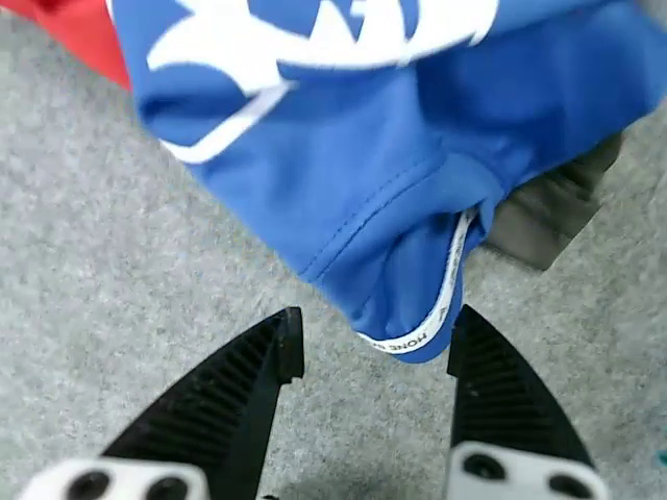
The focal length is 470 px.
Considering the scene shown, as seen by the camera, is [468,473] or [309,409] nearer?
[468,473]

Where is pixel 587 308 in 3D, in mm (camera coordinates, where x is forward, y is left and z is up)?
(244, -136, -34)

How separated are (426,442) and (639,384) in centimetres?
11.9

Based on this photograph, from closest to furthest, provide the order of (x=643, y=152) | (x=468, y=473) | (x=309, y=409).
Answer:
1. (x=468, y=473)
2. (x=643, y=152)
3. (x=309, y=409)

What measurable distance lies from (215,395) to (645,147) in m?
0.223

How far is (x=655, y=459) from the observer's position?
10.80 inches

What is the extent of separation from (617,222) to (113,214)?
24.4 cm

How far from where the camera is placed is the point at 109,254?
0.779 feet

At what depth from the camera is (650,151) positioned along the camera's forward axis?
0.219 m

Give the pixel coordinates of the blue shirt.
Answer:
(366, 156)

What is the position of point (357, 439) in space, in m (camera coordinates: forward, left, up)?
(0.270, -0.021, -0.111)

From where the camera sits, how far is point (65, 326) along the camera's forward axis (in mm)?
250

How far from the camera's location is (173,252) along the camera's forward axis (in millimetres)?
237

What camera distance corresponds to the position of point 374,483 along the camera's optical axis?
0.278m

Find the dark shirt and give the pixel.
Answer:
[547, 207]

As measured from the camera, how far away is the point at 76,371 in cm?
25.8

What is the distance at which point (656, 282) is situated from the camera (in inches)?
9.42

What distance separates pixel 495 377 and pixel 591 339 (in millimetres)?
184
